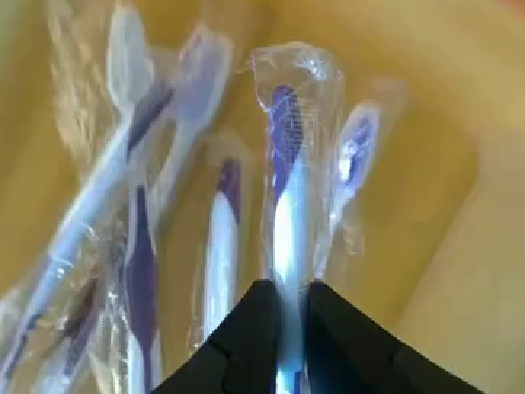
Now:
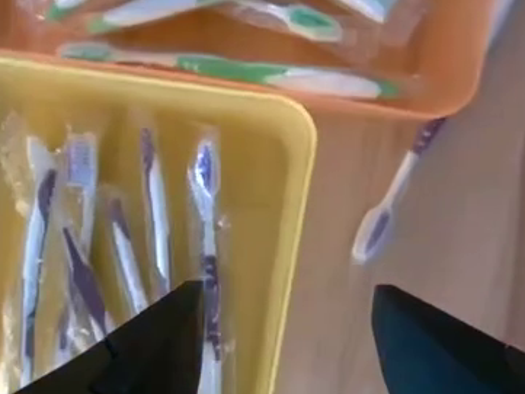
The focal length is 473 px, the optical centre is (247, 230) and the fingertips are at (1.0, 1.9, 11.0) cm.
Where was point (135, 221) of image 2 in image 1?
[252, 199]
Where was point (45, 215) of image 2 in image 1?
[128, 155]
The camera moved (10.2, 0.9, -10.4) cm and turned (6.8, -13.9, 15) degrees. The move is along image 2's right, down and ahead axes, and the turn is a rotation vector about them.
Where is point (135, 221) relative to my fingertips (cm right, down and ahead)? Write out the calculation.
Same point in image 1: (252, 199)
Lens distortion: small
Corrected for the turn = (252, 199) rotated by (-6.8, 13.9, -15) degrees = (367, 239)
Shift in x = 367 − 135 = 232 px
Pixels from centre = 367 − 247 = 120 px
Depth = (focal length × move right − pixels from centre × move ahead) ÷ shift = (473 × 10.2 − 120 × (-10.4)) ÷ 232 = (4824.6 − (-1248)) ÷ 232 = 6072.6 ÷ 232 = 26.2 cm
Right of the camera = (x − centre x) × depth ÷ focal length = (135 − 247) × 26.2 ÷ 473 = -6.2 cm
Down from the camera = (y − centre y) × depth ÷ focal length = (221 − 230) × 26.2 ÷ 473 = -0.5 cm
From the fingertips = (right, down, depth) − fingertips = (-6.2, -0.5, 26.2) − (1.0, 1.9, 11.0) = (-7.2, -2.4, 15.2) cm
Would the fingertips close on that exact spot? no
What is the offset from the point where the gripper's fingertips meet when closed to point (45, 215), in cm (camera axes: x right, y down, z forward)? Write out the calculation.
Same point in image 1: (128, 155)
Lens distortion: small
Corrected for the turn = (128, 155) rotated by (-6.8, 13.9, -15) degrees = (237, 230)
Shift in x = 237 − 45 = 192 px
Pixels from centre = 237 − 247 = -10 px
Depth = (focal length × move right − pixels from centre × move ahead) ÷ shift = (473 × 10.2 − (-10) × (-10.4)) ÷ 192 = (4824.6 − 104) ÷ 192 = 4720.6 ÷ 192 = 24.6 cm
Right of the camera = (x − centre x) × depth ÷ focal length = (45 − 247) × 24.6 ÷ 473 = -10.5 cm
Down from the camera = (y − centre y) × depth ÷ focal length = (215 − 230) × 24.6 ÷ 473 = -0.8 cm
From the fingertips = (right, down, depth) − fingertips = (-10.5, -0.8, 24.6) − (1.0, 1.9, 11.0) = (-11.5, -2.7, 13.6) cm
Would the fingertips close on that exact spot? no
